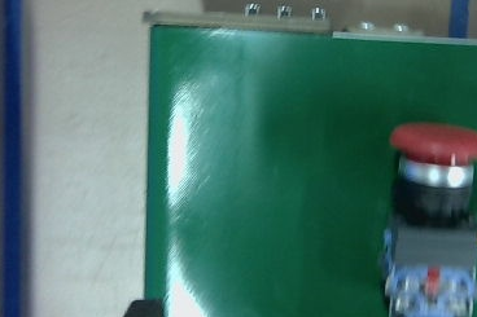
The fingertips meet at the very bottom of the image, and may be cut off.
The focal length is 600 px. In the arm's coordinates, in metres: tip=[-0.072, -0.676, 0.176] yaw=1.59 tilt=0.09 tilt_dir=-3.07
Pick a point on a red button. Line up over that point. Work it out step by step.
Red button: pixel (430, 144)
Where the gripper would land: (338, 219)
Offset right in the picture ≈ 0.038 m
Offset up in the picture ≈ 0.035 m
Picture right, in the arm's axes = (cos(yaw), sin(yaw)) = (cos(1.59), sin(1.59)) = (-0.019, 1.000)
Picture up, in the arm's axes = (-sin(yaw), cos(yaw)) = (-1.000, -0.019)
Move = offset right · picture right + offset up · picture up = 0.038 · (-0.019, 1.000) + 0.035 · (-1.000, -0.019) = (-0.036, 0.037) m
New position = tip + move = (-0.072, -0.676) + (-0.036, 0.037) = (-0.108, -0.639) m
Length of the move = √((-0.036)² + 0.037²) = 0.052 m
Already lined up (within 0.02 m)? 0.052 ≥ 0.02, so no
